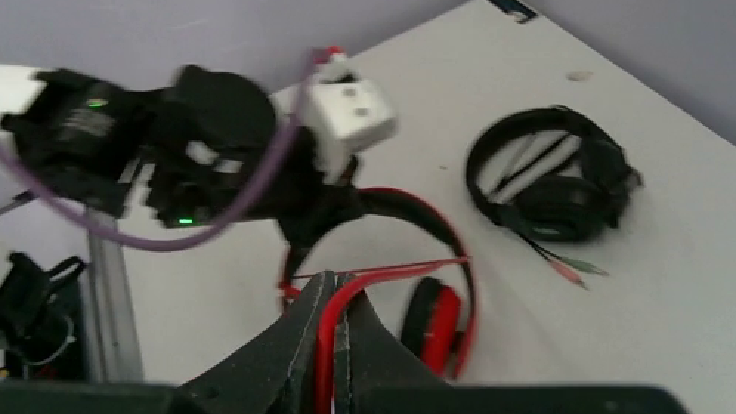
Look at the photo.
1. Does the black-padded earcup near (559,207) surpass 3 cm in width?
yes
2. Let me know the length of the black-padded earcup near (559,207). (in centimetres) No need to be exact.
9 cm
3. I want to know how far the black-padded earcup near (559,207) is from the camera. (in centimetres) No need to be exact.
57 cm
